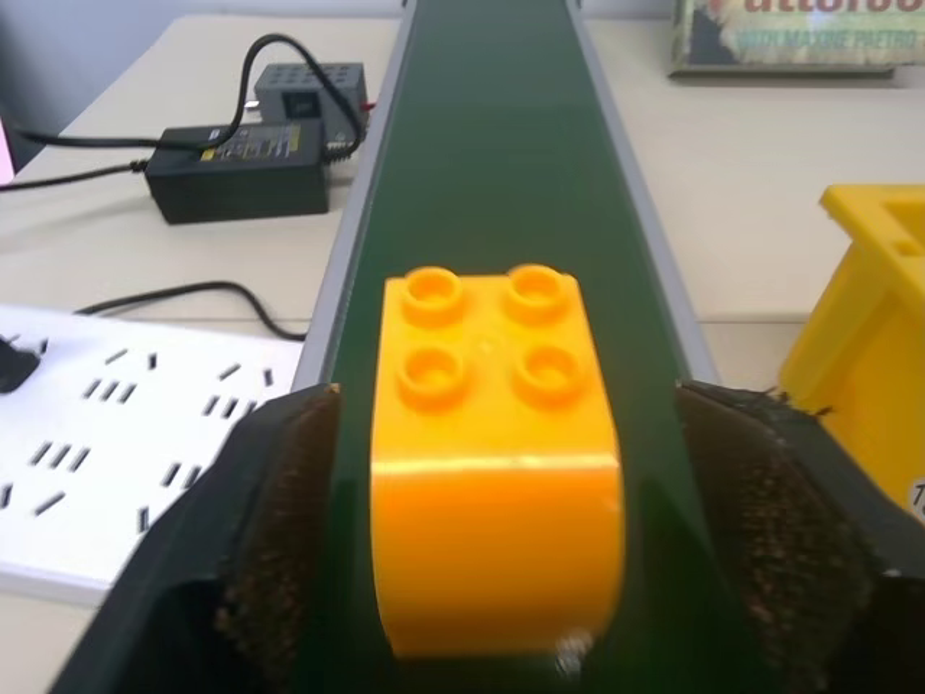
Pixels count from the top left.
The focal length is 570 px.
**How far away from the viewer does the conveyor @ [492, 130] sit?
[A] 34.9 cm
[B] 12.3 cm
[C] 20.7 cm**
[C] 20.7 cm

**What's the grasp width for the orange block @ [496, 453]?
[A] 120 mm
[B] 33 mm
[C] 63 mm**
[B] 33 mm

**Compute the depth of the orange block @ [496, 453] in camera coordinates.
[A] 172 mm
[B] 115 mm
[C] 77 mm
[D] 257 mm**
[C] 77 mm

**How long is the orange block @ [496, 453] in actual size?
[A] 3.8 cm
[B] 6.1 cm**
[B] 6.1 cm

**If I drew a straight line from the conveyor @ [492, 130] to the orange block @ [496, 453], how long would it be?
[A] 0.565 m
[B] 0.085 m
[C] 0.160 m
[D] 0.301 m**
[C] 0.160 m

